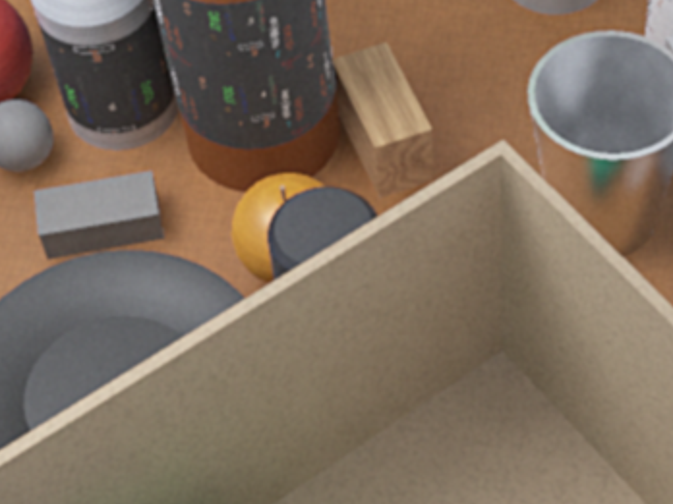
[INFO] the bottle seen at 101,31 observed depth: 98.0 centimetres.
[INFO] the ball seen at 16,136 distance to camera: 102.6 centimetres.
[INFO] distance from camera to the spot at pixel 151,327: 98.3 centimetres.
